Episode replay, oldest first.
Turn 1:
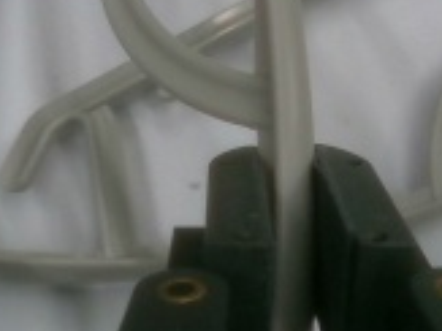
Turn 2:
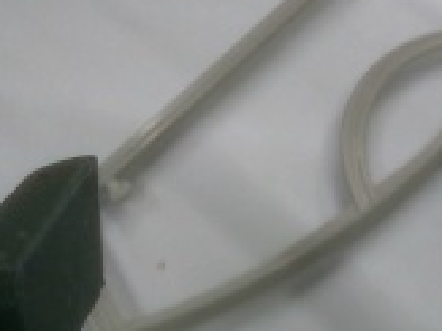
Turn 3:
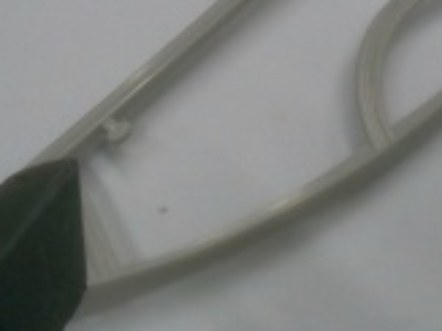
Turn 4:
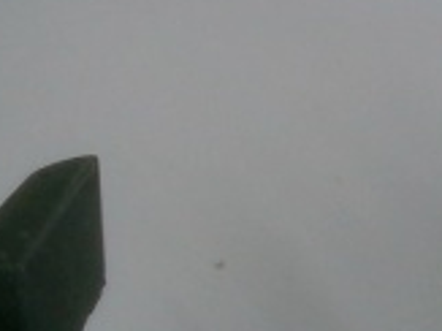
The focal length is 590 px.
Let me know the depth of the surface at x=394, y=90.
247 mm

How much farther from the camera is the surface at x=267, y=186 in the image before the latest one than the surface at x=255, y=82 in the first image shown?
108 mm

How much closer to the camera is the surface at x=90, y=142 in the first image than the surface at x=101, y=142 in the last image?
50 mm

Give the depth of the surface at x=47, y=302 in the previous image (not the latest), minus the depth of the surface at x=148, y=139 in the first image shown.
-112 mm

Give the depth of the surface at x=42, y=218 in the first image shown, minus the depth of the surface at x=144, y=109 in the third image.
-44 mm

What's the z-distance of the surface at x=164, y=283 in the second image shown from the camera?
214 mm

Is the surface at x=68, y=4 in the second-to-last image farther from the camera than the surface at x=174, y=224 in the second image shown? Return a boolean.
true

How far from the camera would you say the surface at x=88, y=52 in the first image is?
205 mm

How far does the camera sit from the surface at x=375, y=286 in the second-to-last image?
182 mm

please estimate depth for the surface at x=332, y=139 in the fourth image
234 mm

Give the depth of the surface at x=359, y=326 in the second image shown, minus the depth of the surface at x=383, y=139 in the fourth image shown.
-34 mm

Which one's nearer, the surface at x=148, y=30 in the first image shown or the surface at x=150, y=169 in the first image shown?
the surface at x=148, y=30 in the first image shown

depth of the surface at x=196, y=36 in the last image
269 mm

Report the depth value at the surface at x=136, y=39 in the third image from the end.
288 mm

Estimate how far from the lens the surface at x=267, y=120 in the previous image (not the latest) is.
220 mm

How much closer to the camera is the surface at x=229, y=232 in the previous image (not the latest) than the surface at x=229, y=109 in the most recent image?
53 mm

